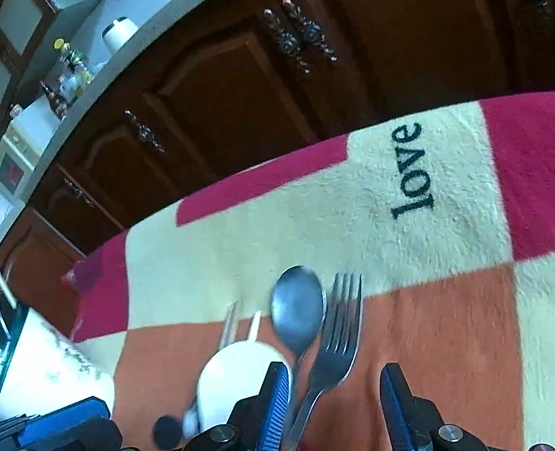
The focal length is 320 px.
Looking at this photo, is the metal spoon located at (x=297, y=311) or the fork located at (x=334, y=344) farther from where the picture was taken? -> The metal spoon.
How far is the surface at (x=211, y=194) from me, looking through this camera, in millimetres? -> 260 mm.
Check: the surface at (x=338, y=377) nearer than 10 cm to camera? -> No.
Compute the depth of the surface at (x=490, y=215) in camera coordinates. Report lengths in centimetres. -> 13.9 cm.
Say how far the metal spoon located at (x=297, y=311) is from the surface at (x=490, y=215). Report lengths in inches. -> 4.9 in.
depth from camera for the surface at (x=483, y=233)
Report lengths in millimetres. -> 140 mm.
